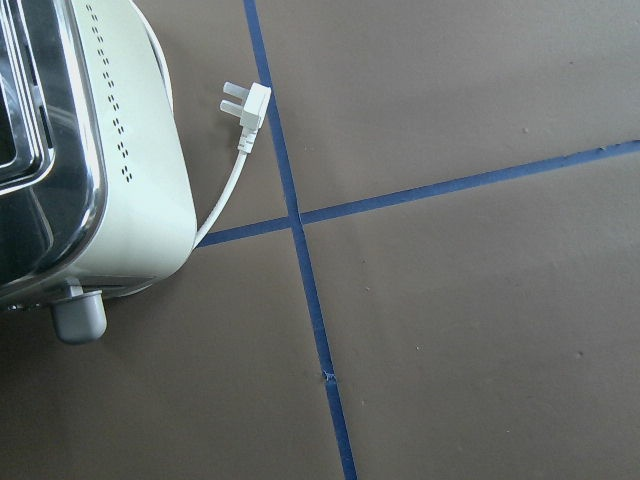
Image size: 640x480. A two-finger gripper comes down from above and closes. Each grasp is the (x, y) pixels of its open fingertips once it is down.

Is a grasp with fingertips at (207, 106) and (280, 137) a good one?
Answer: Yes

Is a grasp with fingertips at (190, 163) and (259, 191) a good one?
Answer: No

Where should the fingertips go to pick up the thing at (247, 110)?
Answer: [[205, 98], [284, 142]]

